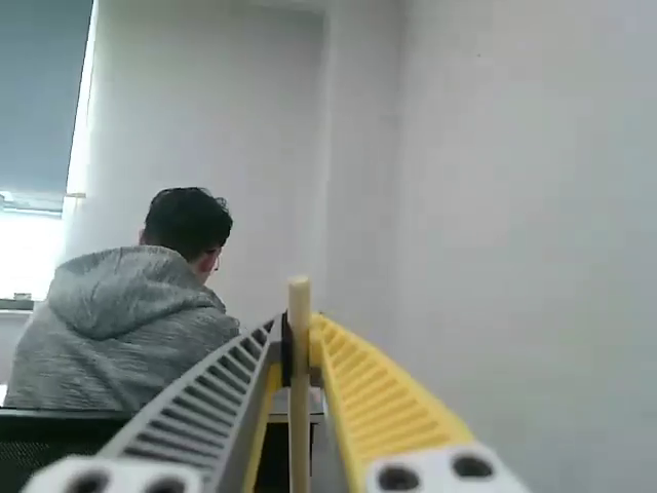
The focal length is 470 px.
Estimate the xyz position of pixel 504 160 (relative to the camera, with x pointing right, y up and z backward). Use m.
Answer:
(0.416, 0.179, -1.040)

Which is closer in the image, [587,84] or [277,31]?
[587,84]

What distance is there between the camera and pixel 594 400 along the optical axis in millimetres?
764

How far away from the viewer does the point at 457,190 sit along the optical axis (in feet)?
3.949

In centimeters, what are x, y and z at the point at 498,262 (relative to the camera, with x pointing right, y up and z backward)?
(39.7, -4.6, -102.4)

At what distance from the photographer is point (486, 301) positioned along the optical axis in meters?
1.049

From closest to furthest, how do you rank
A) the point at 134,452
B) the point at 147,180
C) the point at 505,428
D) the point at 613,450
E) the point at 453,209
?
the point at 134,452
the point at 613,450
the point at 505,428
the point at 453,209
the point at 147,180

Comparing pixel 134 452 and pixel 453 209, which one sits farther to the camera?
pixel 453 209

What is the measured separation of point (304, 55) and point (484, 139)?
3.584ft

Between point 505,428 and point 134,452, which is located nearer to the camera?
point 134,452

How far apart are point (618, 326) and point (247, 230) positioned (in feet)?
4.410

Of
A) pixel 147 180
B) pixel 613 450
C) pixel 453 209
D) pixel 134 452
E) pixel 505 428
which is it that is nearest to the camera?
pixel 134 452

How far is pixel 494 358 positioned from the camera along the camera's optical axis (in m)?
1.007

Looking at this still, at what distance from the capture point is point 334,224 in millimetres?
1559

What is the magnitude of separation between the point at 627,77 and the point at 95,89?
1.815 m

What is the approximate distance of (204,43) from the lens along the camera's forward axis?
193.6cm

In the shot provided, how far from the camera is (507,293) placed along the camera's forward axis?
98.5 cm

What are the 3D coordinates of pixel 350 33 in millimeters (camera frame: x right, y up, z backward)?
(121, 757, -1706)

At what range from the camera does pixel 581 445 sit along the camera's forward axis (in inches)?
30.65

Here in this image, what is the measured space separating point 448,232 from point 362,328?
450 millimetres

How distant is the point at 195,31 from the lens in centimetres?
194.1

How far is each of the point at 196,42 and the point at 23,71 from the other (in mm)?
693

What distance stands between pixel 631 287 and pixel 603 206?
0.144 metres
